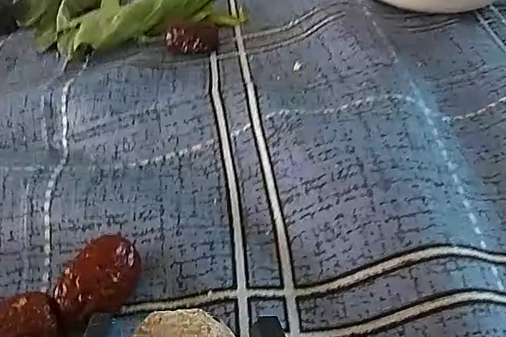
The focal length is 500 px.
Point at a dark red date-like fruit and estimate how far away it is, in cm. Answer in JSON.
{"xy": [99, 278], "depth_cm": 15.2}
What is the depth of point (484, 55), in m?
0.20
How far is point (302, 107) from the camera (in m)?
0.19
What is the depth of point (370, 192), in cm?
15.6
